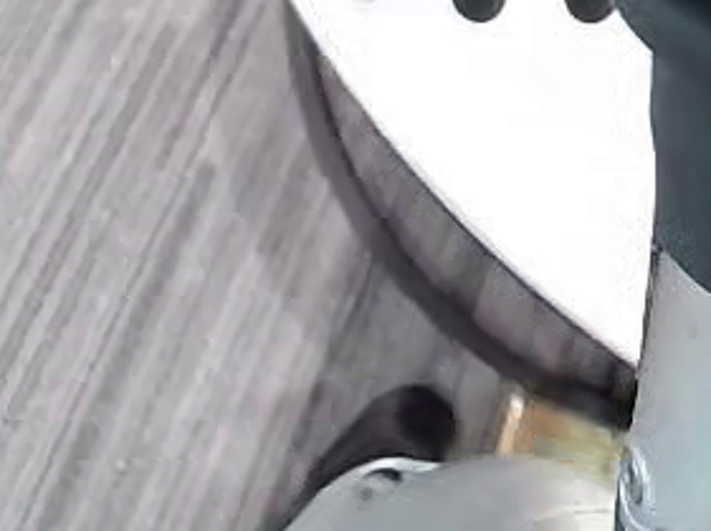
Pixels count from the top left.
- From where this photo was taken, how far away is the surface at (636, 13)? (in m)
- 0.064 metres
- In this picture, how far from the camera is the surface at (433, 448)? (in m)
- 0.561 metres
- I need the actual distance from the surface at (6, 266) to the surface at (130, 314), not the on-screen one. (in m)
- 0.086 metres
